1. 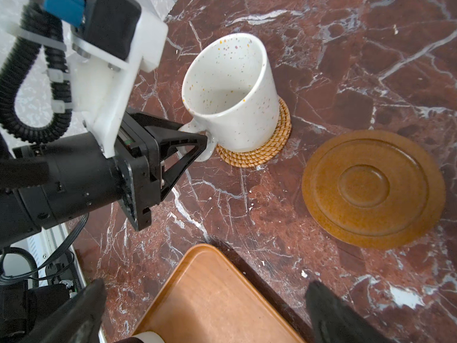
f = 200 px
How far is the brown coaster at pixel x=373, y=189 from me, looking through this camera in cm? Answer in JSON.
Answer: {"estimate_cm": 19.7}
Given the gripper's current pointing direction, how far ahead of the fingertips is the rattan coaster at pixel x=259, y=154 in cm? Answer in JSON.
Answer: {"estimate_cm": 17.9}
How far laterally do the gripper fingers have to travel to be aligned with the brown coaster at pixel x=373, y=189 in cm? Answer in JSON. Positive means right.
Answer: {"right_cm": 16.9}
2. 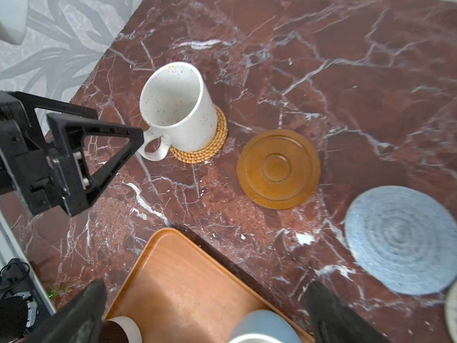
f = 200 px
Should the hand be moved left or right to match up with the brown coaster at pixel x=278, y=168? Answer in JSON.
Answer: {"estimate": "right"}
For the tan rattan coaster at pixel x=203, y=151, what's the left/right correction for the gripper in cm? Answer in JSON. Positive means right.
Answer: {"right_cm": 0.5}
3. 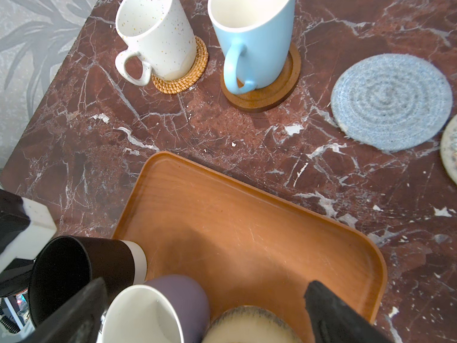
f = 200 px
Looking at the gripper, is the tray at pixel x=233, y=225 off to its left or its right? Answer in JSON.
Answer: {"estimate": "right"}
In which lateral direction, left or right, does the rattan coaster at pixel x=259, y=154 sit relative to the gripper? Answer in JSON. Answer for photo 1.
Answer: {"estimate": "right"}
